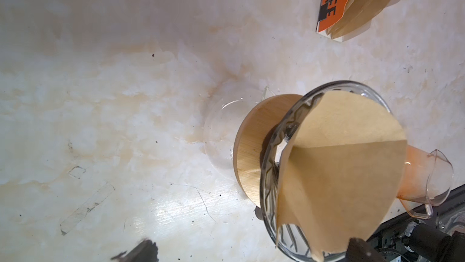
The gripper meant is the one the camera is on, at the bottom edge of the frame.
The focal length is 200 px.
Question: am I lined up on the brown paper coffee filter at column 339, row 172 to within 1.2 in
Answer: No.

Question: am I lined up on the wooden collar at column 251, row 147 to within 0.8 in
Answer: Yes.

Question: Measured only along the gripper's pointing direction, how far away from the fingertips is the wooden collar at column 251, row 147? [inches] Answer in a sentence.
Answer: Along the tool axis, the wooden collar at column 251, row 147 sits beyond the tool tip by 3.3 in.

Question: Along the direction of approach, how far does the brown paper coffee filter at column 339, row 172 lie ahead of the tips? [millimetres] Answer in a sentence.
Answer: Projected onto the approach axis, the distance from the fingertips to the brown paper coffee filter at column 339, row 172 comes to 71 mm.

